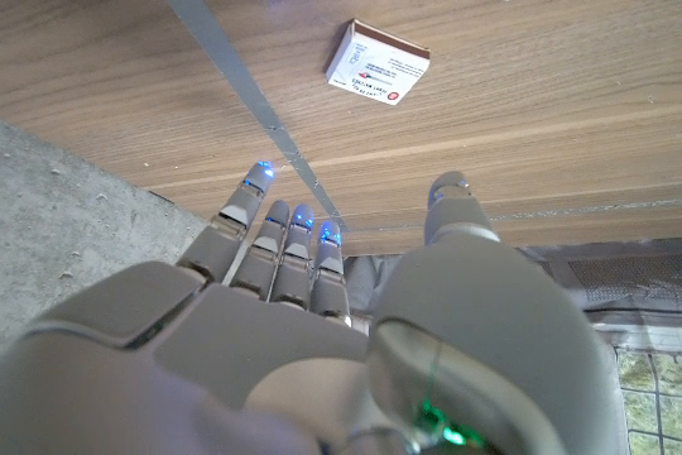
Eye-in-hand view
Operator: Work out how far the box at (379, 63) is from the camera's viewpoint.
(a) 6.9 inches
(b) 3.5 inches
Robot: (a)
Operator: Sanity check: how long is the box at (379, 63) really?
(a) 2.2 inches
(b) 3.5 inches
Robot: (a)
